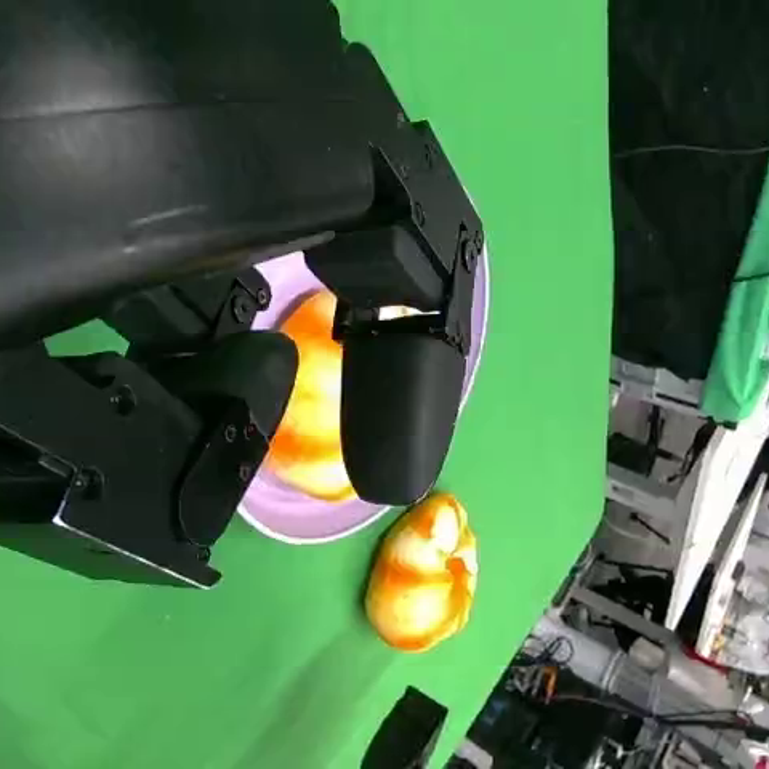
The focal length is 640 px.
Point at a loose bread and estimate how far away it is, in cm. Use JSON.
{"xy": [422, 577], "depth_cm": 40.1}
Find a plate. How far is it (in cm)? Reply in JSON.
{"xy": [284, 513], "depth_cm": 30.8}
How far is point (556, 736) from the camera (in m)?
2.776
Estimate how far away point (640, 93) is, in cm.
78.3
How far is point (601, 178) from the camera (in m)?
0.522
